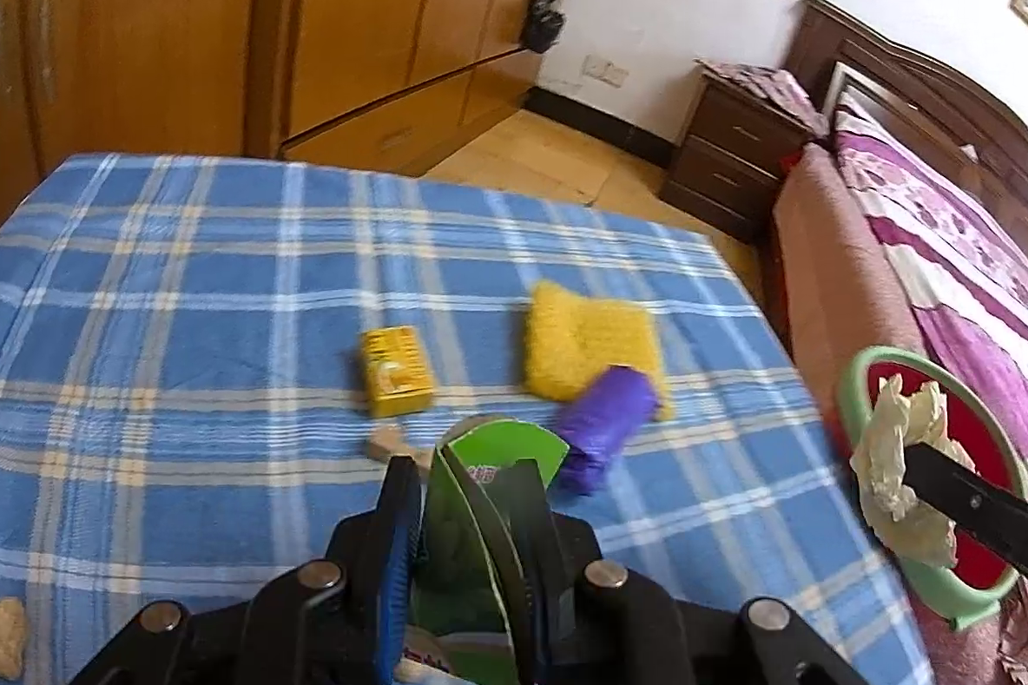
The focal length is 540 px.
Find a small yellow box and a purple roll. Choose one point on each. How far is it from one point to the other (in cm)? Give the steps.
Small yellow box: at (397, 371), depth ≈ 23.6 cm
Purple roll: at (603, 436), depth ≈ 22.4 cm
Gap in the image plane ≈ 9.4 cm
Depth gap = 23.6 − 22.4 = 1.2 cm
Straight-line distance = √(gap in the image plane² + depth gap²) = √(9.4² + 1.2²) = 9.5 cm
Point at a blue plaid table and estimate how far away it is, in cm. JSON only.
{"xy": [130, 327], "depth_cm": 23.2}
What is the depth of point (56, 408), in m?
0.187
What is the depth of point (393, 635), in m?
0.072
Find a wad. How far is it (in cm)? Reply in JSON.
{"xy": [903, 466], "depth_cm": 13.9}
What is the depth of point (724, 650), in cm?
6.2
